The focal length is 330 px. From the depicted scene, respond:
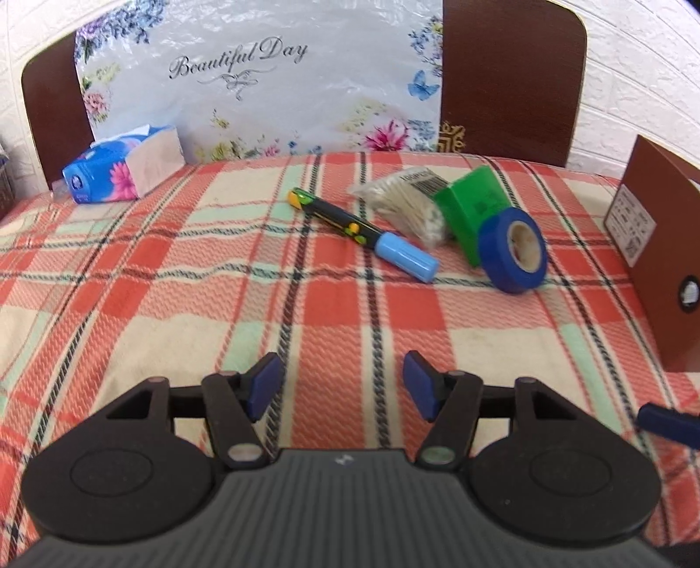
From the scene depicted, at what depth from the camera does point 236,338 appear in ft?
0.58

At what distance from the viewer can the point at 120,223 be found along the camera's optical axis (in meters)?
0.27

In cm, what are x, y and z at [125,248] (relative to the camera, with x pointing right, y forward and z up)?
(-19.0, 24.0, 3.0)

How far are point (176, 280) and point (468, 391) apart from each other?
201 millimetres

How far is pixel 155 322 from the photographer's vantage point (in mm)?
184

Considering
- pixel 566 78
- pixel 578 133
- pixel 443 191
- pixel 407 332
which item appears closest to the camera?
pixel 407 332

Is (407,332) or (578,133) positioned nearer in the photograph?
(407,332)

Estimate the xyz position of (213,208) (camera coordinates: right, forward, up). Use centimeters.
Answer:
(-11.7, 27.8, 6.9)

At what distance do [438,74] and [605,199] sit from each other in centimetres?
25.6

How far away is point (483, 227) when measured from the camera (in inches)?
7.99

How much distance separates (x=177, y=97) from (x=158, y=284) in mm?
274

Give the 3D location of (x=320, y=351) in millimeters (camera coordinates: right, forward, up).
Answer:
(-11, 170, -36)

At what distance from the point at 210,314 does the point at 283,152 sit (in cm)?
27.3

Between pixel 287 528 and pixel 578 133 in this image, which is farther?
pixel 578 133

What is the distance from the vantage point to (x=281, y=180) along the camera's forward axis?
308 millimetres

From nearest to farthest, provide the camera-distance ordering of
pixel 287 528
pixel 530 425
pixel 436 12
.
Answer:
pixel 287 528 < pixel 530 425 < pixel 436 12

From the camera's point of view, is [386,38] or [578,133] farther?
[578,133]

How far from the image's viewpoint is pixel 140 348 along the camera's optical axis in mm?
169

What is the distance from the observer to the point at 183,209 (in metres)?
0.28

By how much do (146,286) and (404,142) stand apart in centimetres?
33.2

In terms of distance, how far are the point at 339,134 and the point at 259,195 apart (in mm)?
151

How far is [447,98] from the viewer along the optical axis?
0.34 metres

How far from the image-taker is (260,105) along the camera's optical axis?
344 millimetres
